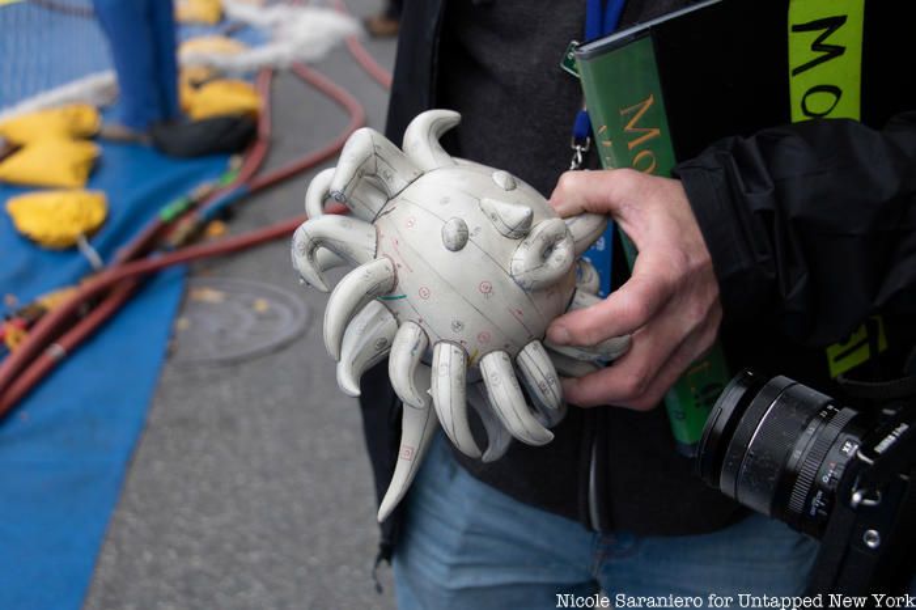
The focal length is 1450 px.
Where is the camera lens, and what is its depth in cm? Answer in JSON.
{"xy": [779, 448], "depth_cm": 96.7}
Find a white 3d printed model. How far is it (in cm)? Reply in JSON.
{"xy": [449, 291], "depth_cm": 94.2}
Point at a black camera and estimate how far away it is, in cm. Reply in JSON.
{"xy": [823, 473], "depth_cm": 94.9}
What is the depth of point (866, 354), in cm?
103.5
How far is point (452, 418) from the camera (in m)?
0.938
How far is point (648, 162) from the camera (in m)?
0.982
